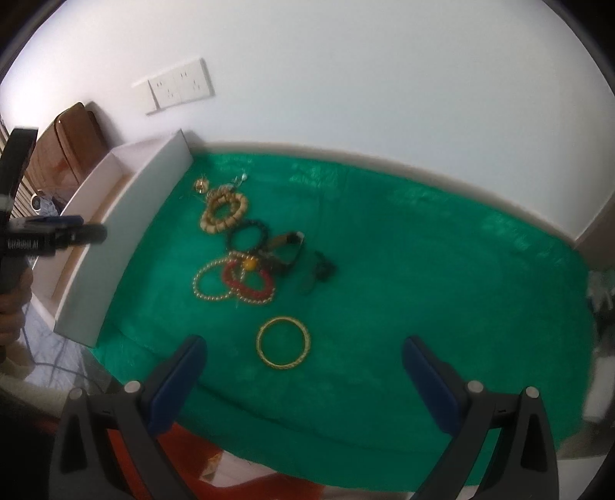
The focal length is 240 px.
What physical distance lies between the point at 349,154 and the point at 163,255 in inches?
15.10

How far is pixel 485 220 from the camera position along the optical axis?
1.120 ft

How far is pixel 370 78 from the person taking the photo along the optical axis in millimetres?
266

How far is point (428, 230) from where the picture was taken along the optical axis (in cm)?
35.3

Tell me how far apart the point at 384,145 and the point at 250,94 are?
0.861 feet

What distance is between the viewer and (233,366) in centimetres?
27.2

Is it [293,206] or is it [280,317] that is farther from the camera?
[293,206]

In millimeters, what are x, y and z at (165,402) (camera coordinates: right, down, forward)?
(-51, 51, 66)

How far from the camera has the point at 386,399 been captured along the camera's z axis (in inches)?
9.48

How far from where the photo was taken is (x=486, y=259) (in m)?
0.32

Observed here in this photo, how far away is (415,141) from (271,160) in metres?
0.28

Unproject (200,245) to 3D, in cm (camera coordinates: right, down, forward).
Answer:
(-17.6, -3.4, 37.1)

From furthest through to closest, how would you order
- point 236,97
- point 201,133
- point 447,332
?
point 201,133
point 236,97
point 447,332

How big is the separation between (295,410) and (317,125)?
1.450 feet

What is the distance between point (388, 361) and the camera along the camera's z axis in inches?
10.38

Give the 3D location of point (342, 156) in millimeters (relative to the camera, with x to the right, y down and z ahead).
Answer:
(70, -200, 398)

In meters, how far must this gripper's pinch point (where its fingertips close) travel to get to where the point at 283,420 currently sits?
0.18

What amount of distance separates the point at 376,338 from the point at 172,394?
25.6 cm

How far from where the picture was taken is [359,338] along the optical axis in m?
0.28

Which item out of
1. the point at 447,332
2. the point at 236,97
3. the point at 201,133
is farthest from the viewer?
the point at 201,133

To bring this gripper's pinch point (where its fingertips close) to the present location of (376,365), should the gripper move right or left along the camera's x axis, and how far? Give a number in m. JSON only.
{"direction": "right", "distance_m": 0.087}

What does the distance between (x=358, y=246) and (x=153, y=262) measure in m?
0.35

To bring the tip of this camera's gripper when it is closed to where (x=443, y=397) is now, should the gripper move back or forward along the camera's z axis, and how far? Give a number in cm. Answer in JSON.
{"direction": "back", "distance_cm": 6.3}

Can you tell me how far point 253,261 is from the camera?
33.9 cm

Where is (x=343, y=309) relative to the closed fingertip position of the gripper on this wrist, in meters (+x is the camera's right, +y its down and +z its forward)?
(0.049, 0.020, 0.173)

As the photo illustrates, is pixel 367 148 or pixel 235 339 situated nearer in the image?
pixel 235 339

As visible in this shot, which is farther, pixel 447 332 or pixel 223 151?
pixel 223 151
